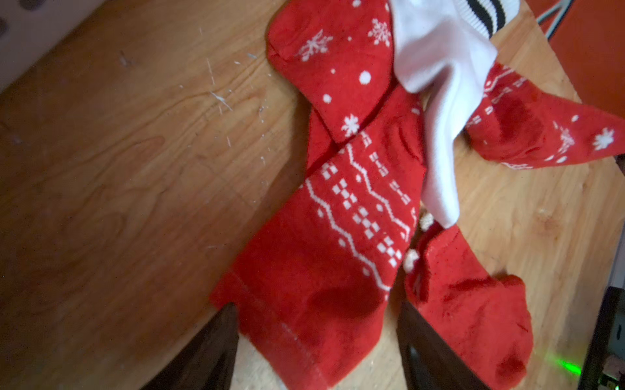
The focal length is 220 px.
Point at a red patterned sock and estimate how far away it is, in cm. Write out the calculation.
Position in the image: (307, 283)
Opposite edges: (259, 350), (424, 169)
Apparent span = √((424 − 259)² + (350 − 169)²) = 245 px
Real span ≈ 12.0 cm
Depth = focal length × real span / apparent span = 220 × 12.0 / 245 = 10.8 cm
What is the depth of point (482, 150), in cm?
16.7
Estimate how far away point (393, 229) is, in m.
0.109
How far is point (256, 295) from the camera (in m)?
0.102
